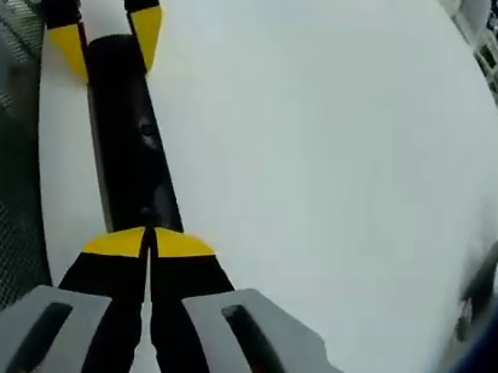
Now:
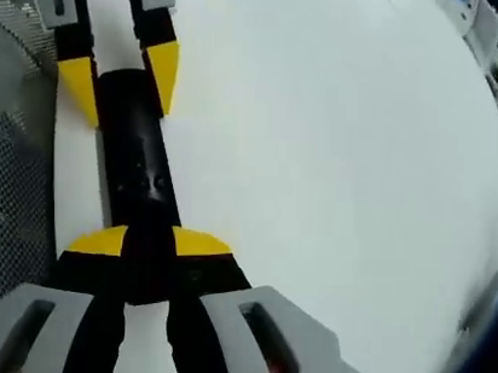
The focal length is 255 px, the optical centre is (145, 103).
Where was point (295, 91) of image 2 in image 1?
[277, 58]
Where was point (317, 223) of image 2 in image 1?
[307, 183]
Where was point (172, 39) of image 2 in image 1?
[155, 4]
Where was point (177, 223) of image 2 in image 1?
[167, 181]
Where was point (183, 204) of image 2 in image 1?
[172, 164]
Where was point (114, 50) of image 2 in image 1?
[101, 25]
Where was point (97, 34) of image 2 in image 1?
[85, 12]
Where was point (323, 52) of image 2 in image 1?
[304, 24]
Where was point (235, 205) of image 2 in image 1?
[223, 164]
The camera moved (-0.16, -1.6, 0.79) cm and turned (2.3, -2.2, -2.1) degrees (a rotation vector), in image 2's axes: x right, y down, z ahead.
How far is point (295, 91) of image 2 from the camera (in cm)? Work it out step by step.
In image 1: (277, 58)
Lens distortion: too large to triangulate
Depth ≈ 18.3 cm
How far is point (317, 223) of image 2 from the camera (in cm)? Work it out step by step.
In image 1: (307, 183)
Lens distortion: too large to triangulate
Depth ≈ 12.7 cm
